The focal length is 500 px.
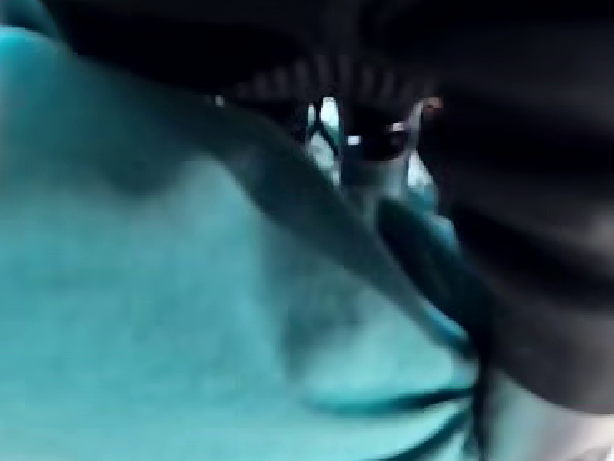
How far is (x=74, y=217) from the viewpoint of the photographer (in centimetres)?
7.5

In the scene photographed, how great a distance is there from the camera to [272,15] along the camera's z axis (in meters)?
0.067

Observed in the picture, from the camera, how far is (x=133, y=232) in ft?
0.241

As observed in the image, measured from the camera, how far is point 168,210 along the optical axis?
71mm

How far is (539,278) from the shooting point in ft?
0.182

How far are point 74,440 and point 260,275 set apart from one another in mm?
42

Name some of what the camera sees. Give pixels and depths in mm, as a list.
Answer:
- teal cloth [110, 330]: 76 mm

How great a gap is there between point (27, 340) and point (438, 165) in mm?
65

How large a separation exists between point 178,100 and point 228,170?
0.011 meters

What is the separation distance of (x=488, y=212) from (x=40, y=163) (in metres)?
0.060

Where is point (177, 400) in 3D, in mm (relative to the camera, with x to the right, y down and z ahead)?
(-20, 26, 76)

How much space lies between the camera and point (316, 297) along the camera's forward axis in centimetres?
6.9

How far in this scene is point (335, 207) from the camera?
0.074 meters

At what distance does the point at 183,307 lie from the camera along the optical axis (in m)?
0.074

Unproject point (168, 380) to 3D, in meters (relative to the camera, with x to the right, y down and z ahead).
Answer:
(-0.021, 0.023, 0.076)
